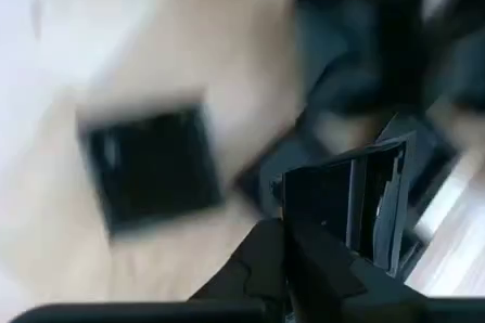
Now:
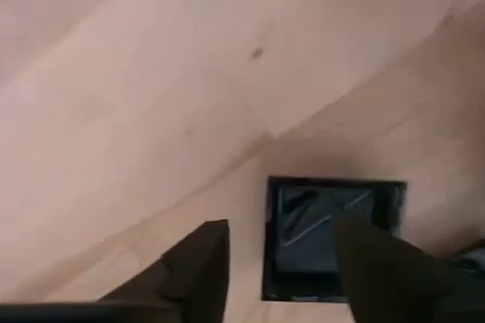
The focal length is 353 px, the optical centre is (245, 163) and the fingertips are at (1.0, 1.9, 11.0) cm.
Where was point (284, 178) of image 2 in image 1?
[101, 123]
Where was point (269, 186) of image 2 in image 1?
[91, 135]
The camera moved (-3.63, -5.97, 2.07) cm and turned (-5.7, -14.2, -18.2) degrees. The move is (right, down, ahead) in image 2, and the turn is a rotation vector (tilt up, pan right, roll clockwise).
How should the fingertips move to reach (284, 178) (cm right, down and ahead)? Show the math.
In image 1: (101, 123)
Lens distortion: small
Without the rotation = (101, 123) rotated by (5.7, 14.2, 18.2) degrees = (216, 63)
Disparity in y = 63 − 178 = -115 px
Pixels from centre = 63 − 163 = -100 px
Depth = (focal length × move down − pixels from centre × move ahead) ÷ disparity = (353 × (-5.97) − (-100) × 2.07) ÷ (-115) = (-2107.41 − (-207)) ÷ (-115) = -1900.41 ÷ (-115) = 16.5 cm
Right of the camera = (x − centre x) × depth ÷ focal length = (284 − 245) × 16.5 ÷ 353 = 1.8 cm
Down from the camera = (y − centre y) × depth ÷ focal length = (178 − 163) × 16.5 ÷ 353 = 0.7 cm
Offset = (right, down, depth) − fingertips = (1.8, 0.7, 16.5) − (1.0, 1.9, 11.0) = (0.8, -1.2, 5.5) cm
Would the fingertips close on that exact spot? no
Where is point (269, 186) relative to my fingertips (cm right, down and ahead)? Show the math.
In image 1: (91, 135)
Lens distortion: small
Without the rotation = (91, 135) rotated by (5.7, 14.2, 18.2) degrees = (204, 72)
Disparity in y = 72 − 186 = -114 px
Pixels from centre = 72 − 163 = -91 px
Depth = (focal length × move down − pixels from centre × move ahead) ÷ disparity = (353 × (-5.97) − (-91) × 2.07) ÷ (-114) = (-2107.41 − (-188.37)) ÷ (-114) = -1919.04 ÷ (-114) = 16.8 cm
Right of the camera = (x − centre x) × depth ÷ focal length = (269 − 245) × 16.8 ÷ 353 = 1.1 cm
Down from the camera = (y − centre y) × depth ÷ focal length = (186 − 163) × 16.8 ÷ 353 = 1.1 cm
Offset = (right, down, depth) − fingertips = (1.1, 1.1, 16.8) − (1.0, 1.9, 11.0) = (0.1, -0.8, 5.8) cm
Would the fingertips close on that exact spot? no
